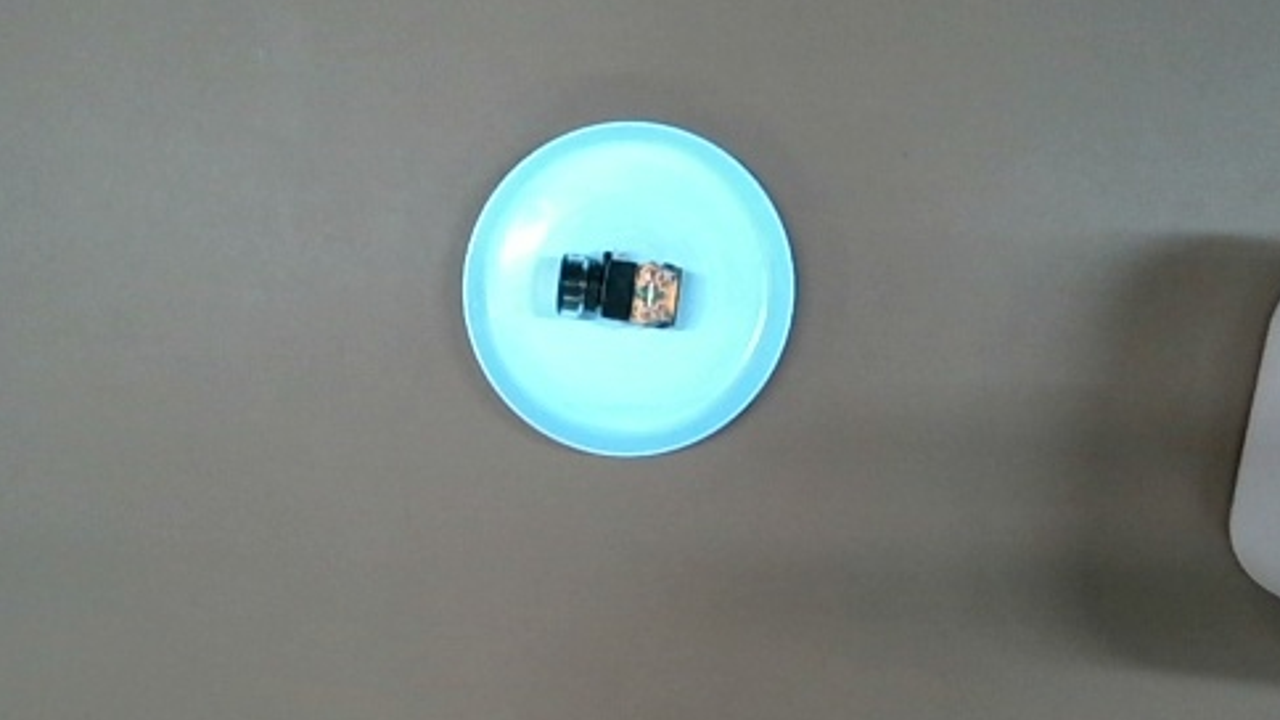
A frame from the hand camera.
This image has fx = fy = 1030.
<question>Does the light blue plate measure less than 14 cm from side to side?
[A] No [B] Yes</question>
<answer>A</answer>
